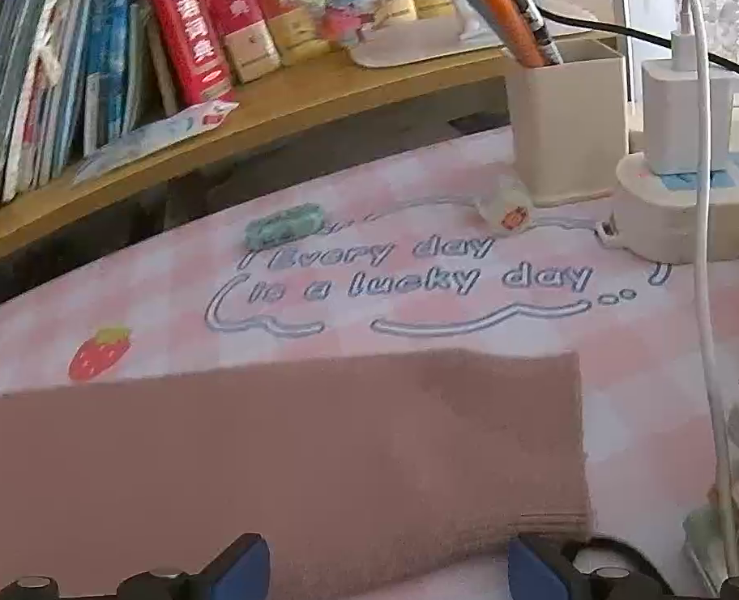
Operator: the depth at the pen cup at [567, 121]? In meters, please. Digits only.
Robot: 0.266
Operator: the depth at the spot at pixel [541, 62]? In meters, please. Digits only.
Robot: 0.251
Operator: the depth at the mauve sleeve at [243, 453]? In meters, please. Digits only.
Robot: 0.201
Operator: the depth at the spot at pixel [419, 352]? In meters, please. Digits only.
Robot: 0.218
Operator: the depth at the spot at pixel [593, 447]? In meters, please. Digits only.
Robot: 0.176
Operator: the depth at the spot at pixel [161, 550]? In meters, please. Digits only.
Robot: 0.177
